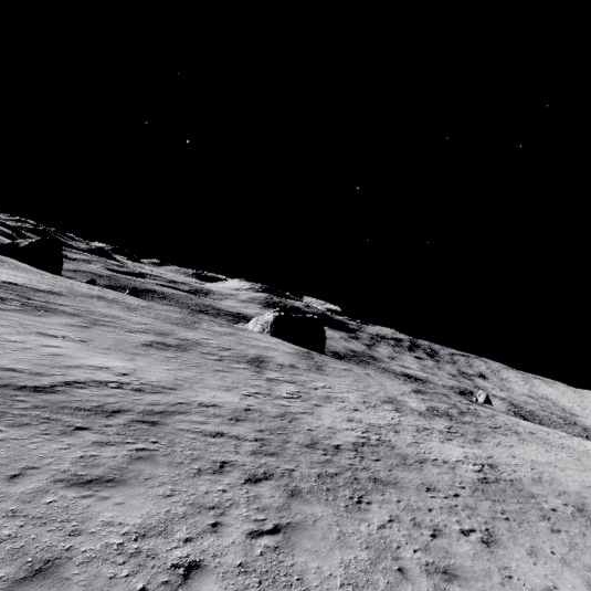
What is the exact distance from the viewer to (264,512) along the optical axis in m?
8.01

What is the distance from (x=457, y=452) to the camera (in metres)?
18.4

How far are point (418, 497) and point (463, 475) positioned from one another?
197 inches

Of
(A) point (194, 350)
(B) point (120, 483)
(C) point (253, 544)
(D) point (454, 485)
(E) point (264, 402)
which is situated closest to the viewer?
(C) point (253, 544)

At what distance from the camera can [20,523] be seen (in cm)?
567

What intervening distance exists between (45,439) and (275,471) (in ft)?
20.2

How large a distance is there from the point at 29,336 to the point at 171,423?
11.3 metres

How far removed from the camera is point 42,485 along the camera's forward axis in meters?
6.77

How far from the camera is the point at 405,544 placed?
8324mm

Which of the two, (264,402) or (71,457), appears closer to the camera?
(71,457)

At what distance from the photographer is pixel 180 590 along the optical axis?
205 inches

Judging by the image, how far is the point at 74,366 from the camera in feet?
49.1

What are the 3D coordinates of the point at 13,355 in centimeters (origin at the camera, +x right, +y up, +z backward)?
(-1150, -253, -1419)

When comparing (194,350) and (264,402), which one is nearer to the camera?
(264,402)

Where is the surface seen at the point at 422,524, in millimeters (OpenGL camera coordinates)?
(3585, -6514, -9576)

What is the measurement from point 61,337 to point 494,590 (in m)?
21.4

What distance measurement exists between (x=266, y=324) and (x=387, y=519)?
49.4m

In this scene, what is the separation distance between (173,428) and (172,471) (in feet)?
9.39

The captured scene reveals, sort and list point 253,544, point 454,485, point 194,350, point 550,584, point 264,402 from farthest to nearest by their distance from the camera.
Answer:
point 194,350
point 264,402
point 454,485
point 550,584
point 253,544

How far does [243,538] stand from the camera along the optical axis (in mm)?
6858

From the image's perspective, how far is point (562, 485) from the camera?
1733 centimetres

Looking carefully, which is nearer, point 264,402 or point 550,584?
point 550,584

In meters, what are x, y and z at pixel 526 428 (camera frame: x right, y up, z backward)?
(21.95, -12.82, -32.98)
